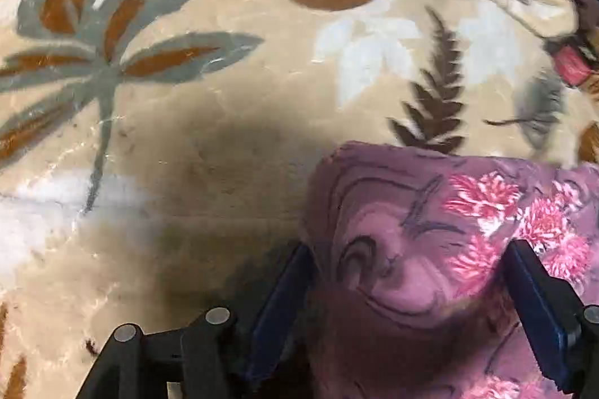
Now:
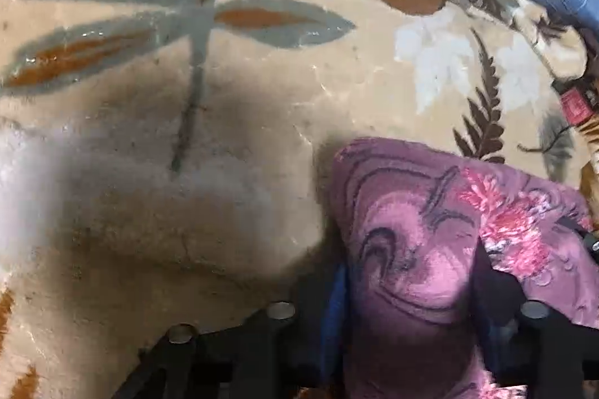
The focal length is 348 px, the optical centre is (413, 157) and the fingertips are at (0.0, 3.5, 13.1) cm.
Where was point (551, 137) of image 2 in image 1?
[537, 104]
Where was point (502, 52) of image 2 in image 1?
[465, 24]
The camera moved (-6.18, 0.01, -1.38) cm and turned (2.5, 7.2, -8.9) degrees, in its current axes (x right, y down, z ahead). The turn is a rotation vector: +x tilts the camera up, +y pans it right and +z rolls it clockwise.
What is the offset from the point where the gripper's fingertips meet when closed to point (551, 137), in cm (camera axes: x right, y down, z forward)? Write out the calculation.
Match in image 1: (537, 104)
Lens distortion: small
With the camera's turn undone = (537, 104) rotated by (-2.5, -7.2, 8.9) degrees = (494, 137)
Disparity in x = 494 - 551 = -57 px
Pixels from centre = 494 - 413 = 81 px
Depth = (focal length × move right - pixels from centre × move ahead) / disparity = (348 × (-6.18) - 81 × (-1.38)) / (-57) = (-2150.64 - (-111.78)) / (-57) = -2038.86 / (-57) = 35.8 cm
Right of the camera ≈ 15.1 cm
Down from the camera ≈ -2.1 cm
From the fingertips = (right, down, depth) - fingertips = (15.1, -2.1, 35.8) - (0.0, 3.5, 13.1) = (15.1, -5.6, 22.7) cm
Would closing now pinch that exact spot? no
